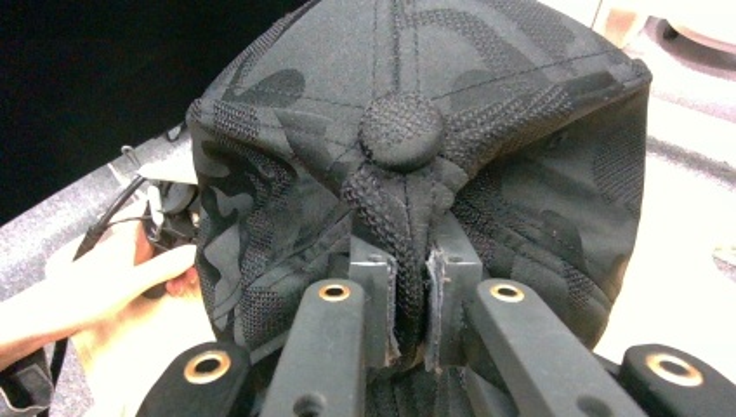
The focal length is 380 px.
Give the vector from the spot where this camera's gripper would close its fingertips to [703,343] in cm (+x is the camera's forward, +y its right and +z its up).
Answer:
(20.7, 27.8, -10.8)

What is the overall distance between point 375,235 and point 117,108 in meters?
1.52

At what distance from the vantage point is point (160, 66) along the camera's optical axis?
1275mm

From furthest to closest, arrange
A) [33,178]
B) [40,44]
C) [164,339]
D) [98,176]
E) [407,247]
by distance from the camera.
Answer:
[98,176], [33,178], [40,44], [164,339], [407,247]

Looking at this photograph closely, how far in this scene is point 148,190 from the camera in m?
0.33

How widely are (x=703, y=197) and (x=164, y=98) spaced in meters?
1.52

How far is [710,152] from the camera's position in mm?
1130

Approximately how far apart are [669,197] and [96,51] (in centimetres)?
142.0

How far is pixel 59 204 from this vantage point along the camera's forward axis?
1461 mm

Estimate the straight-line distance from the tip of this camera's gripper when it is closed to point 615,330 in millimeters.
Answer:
323

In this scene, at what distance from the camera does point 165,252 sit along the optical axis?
1.091 ft

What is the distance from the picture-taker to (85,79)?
3.790 feet

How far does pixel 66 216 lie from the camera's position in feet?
4.69

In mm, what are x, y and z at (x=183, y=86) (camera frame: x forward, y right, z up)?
(1383, -678, 449)

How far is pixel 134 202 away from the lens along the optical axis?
1.162 feet

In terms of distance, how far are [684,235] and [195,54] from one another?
1.44 m

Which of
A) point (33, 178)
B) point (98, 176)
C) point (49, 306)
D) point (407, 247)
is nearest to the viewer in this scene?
point (407, 247)

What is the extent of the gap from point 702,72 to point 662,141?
0.47 m

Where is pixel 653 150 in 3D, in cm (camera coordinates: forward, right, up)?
(119.1, 91.0, 18.4)

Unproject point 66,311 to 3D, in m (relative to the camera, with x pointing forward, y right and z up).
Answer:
(0.308, -0.247, -0.085)

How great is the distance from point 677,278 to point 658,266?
0.058ft

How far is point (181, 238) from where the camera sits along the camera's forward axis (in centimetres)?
33.7

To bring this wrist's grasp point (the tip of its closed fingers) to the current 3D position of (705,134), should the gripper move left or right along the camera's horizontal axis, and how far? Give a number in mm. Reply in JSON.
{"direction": "right", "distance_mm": 1054}

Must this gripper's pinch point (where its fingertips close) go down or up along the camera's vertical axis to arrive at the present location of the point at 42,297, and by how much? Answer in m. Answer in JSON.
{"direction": "down", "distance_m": 0.068}

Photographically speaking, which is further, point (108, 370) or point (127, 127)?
point (127, 127)

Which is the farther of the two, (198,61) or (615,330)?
(198,61)

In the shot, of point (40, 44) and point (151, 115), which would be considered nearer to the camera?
point (40, 44)
